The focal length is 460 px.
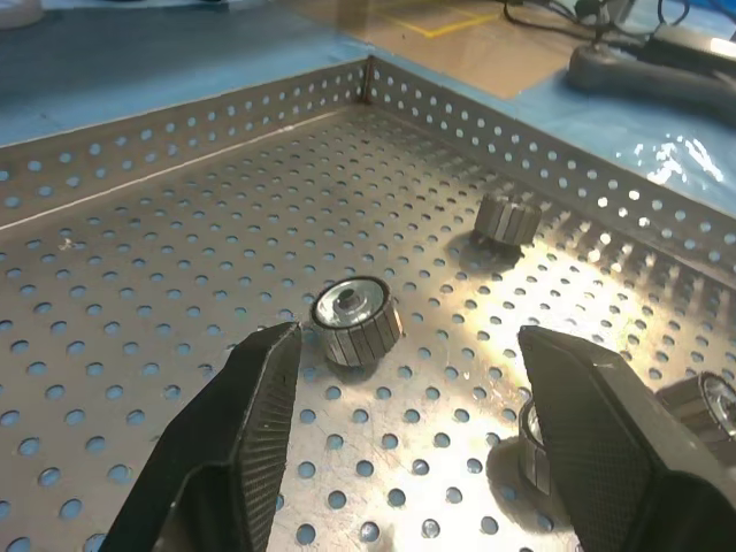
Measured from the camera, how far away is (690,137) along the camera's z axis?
0.447 meters

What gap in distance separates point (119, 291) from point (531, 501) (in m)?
0.194

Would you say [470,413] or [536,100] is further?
[536,100]

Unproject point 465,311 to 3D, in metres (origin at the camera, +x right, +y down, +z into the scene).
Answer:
(0.049, 0.016, 0.230)

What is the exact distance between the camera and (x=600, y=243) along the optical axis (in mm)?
287

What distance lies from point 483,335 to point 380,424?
73 mm

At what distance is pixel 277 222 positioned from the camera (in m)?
0.260

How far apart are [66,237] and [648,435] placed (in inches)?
10.04

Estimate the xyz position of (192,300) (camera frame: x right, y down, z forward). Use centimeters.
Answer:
(-8.1, 1.0, 21.0)

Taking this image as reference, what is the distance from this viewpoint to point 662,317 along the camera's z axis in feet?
0.799

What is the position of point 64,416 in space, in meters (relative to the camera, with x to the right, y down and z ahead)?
(-0.109, 0.049, 0.163)

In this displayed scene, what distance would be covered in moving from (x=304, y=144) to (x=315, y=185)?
0.054 metres

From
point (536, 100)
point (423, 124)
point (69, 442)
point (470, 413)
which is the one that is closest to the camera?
point (69, 442)

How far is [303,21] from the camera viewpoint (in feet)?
1.781

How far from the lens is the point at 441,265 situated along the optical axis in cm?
25.4

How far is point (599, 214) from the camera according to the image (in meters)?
0.307

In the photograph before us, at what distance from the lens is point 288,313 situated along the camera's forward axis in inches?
8.40

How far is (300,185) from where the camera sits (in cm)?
29.0

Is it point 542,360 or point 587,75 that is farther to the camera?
point 587,75

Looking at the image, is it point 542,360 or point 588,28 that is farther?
point 588,28

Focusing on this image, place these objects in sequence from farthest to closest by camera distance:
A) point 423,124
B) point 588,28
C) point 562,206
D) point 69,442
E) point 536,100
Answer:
point 588,28 > point 536,100 > point 423,124 > point 562,206 > point 69,442

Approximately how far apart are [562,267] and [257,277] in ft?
0.570

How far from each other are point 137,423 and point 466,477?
0.399 ft
